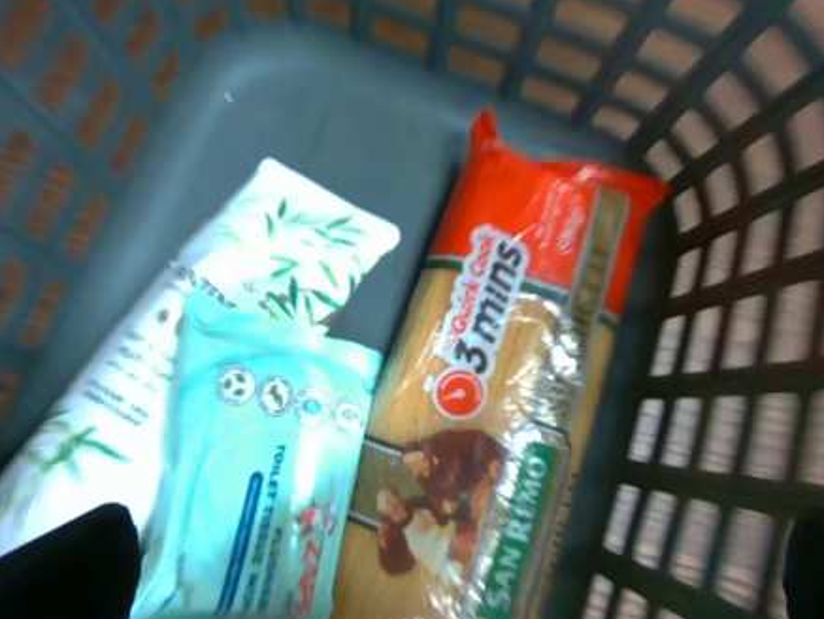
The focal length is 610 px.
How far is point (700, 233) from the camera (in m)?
0.26
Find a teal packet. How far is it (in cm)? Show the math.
Location: (272, 389)
Opposite edges: (164, 477), (346, 511)
Apparent span = sqrt((346 - 164)**2 + (511 - 477)**2) = 185 px
True span ~ 6.4 cm
Distance = focal length * true span / apparent span = 610 * 6.4 / 185 = 21.1 cm
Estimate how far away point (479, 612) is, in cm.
21.8
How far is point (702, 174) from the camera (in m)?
0.25
